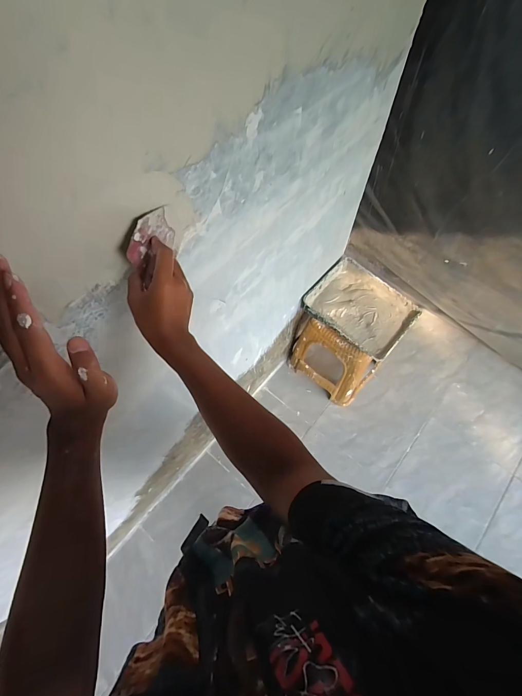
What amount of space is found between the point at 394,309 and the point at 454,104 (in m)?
0.60

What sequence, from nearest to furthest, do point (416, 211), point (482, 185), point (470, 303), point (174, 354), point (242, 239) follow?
point (174, 354), point (242, 239), point (482, 185), point (416, 211), point (470, 303)

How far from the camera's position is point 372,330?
1.15 meters

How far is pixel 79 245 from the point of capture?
36.1cm

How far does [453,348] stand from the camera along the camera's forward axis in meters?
1.62

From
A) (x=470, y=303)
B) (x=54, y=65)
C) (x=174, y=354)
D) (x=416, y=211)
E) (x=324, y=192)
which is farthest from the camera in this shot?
(x=470, y=303)

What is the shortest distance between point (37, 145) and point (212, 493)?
1.40m

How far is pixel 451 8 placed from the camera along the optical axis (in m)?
0.65

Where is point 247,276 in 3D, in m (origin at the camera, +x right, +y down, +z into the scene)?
(-0.030, -0.164, 0.731)

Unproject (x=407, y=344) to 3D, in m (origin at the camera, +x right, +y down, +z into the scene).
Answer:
(0.777, -0.018, 1.681)

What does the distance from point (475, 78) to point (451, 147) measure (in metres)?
0.18

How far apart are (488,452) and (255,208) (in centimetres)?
142.2

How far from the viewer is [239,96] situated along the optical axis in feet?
1.35

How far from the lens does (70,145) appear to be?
0.961ft

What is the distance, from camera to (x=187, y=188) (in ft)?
1.42

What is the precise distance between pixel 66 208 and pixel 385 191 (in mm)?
1133

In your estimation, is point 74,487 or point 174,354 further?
point 174,354

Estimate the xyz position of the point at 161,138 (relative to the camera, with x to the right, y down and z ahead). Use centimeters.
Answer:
(-11.4, -23.9, 36.1)

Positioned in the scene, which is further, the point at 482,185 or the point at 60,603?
the point at 482,185

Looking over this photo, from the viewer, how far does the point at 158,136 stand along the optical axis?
0.36m

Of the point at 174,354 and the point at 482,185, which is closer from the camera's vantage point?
the point at 174,354

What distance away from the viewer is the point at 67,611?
11.25 inches

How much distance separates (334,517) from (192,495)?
1262 mm
